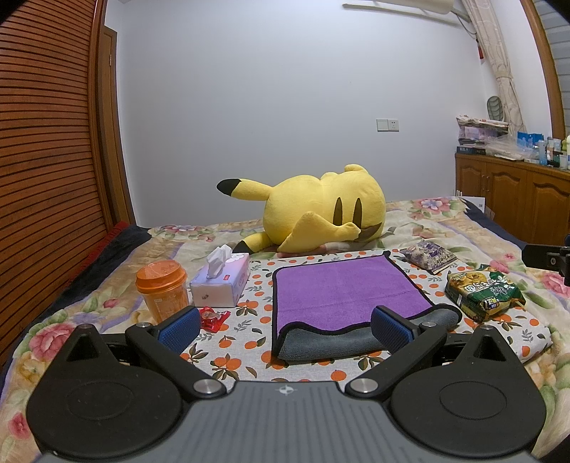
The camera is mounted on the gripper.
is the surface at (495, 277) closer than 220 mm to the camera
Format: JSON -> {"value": false}
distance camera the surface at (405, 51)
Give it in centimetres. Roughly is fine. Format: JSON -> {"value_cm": 146}
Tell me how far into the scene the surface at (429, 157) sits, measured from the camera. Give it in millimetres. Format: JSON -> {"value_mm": 1742}
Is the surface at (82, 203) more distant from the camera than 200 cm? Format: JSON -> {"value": false}
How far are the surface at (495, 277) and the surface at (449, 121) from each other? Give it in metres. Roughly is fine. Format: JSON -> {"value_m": 1.81}
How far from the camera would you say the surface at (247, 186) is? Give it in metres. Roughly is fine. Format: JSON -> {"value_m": 0.78}
